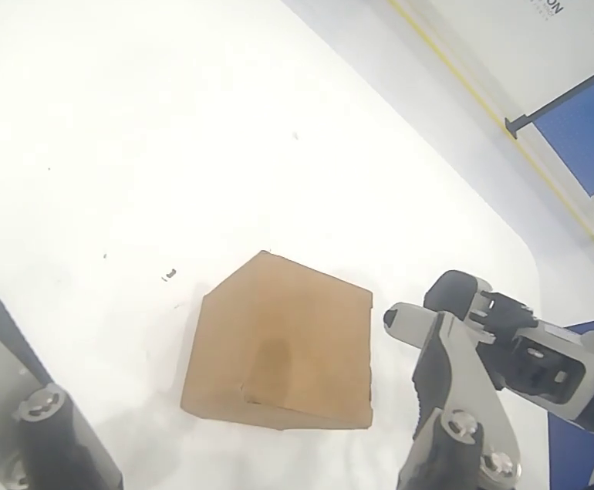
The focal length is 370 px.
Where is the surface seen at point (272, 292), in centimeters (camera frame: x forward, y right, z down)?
(18.8, -1.2, 2.4)

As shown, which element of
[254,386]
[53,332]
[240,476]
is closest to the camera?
[254,386]

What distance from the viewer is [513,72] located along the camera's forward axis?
112.11 inches

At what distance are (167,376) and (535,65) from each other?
130.62 inches

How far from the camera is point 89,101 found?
26.4 cm

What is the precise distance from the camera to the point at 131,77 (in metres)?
0.296

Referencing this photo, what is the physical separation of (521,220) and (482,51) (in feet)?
3.927

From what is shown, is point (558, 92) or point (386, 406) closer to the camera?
point (386, 406)

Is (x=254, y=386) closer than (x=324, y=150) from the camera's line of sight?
Yes

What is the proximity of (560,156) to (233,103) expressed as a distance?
3.543m

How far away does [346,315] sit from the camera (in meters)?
0.211

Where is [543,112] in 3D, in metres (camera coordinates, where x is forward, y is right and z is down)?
(2.953, 1.782, -0.954)

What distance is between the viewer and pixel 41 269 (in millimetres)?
197

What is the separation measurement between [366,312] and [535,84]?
3295mm

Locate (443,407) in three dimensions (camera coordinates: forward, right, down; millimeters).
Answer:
(87, 35, 39)

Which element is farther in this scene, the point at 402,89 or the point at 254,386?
the point at 402,89

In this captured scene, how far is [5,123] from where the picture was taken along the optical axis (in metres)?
0.219

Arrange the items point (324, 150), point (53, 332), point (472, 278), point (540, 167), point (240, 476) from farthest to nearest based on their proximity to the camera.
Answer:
point (540, 167), point (324, 150), point (472, 278), point (240, 476), point (53, 332)

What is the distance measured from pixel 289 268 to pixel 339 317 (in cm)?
4.0

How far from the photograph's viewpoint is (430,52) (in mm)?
2715

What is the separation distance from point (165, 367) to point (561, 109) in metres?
3.486

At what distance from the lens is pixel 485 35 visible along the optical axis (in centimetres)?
274.1

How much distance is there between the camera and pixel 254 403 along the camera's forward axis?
6.28 inches
